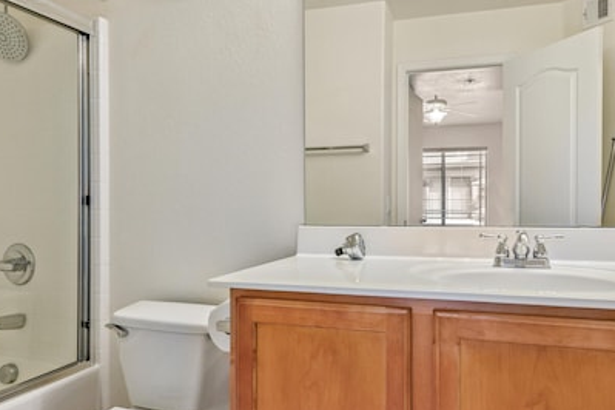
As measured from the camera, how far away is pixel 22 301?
2.07 meters

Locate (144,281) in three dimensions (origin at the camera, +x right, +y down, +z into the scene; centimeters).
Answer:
(-65, 31, 195)

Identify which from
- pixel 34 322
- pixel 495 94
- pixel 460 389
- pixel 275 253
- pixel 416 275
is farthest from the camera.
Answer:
pixel 34 322

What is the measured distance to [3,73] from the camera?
2.05m

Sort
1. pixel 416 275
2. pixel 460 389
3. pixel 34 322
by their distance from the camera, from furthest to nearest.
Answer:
pixel 34 322 → pixel 416 275 → pixel 460 389

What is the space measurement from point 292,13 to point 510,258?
1.14 metres

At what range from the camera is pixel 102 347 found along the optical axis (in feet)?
6.59

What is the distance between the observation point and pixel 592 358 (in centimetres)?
84

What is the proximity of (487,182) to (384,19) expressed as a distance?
0.66 meters

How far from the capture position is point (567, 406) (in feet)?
2.79

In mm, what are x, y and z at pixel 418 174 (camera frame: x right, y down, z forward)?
(374, -100, 1515)

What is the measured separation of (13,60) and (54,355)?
122cm

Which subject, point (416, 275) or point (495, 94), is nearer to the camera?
point (416, 275)

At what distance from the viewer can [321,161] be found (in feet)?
5.43

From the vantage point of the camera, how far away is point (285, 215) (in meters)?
1.71

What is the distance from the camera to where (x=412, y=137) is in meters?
1.53

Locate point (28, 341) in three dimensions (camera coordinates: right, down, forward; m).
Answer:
(-1.14, 0.56, 2.02)

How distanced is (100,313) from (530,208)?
67.7 inches

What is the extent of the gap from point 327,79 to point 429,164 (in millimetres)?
474

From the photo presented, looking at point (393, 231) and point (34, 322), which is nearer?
point (393, 231)

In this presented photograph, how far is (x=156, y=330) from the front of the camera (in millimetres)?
1611

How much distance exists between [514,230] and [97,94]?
1.71 m

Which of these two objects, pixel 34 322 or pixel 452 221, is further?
pixel 34 322
